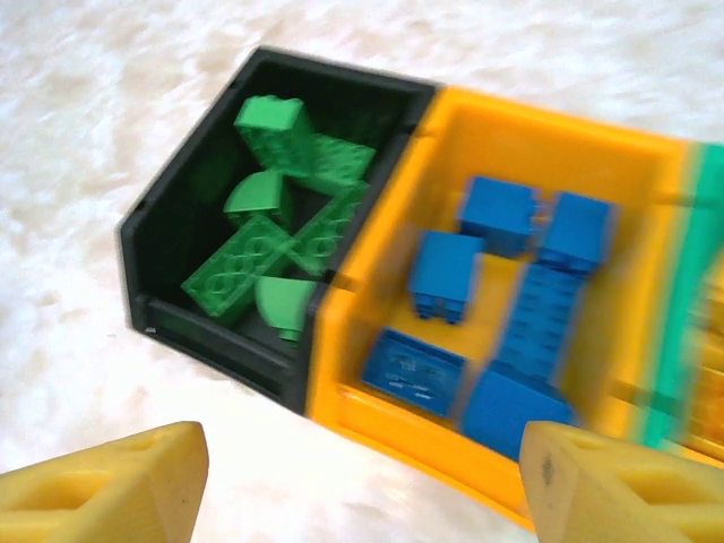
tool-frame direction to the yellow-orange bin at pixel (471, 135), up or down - up
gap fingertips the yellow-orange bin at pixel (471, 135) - 19.6 centimetres
